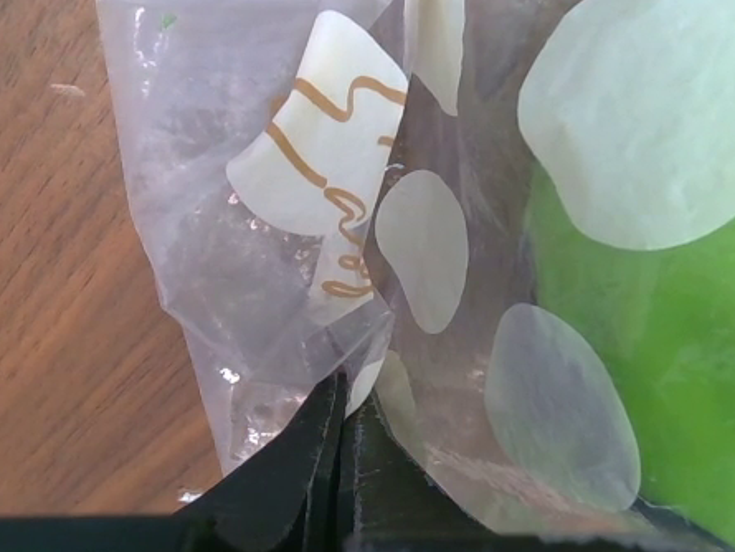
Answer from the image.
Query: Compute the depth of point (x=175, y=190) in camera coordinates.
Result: around 0.130 meters
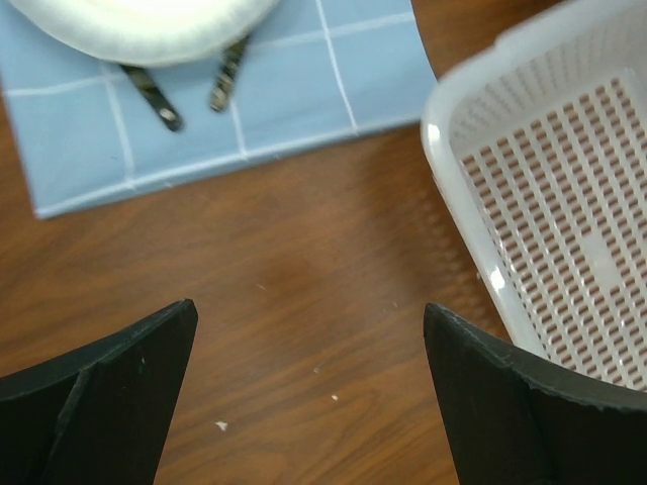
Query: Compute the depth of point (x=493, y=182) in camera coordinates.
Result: around 0.310 meters
